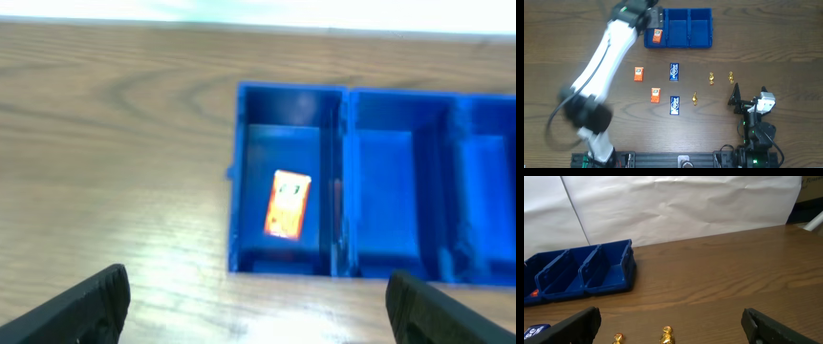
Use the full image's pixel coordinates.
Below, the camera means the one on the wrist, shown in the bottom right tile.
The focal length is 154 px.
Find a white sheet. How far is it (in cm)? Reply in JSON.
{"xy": [678, 204], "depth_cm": 54.5}
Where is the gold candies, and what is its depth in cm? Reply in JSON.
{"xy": [666, 336], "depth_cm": 25.9}
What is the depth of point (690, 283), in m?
0.382
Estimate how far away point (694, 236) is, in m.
0.616
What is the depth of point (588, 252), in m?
0.477
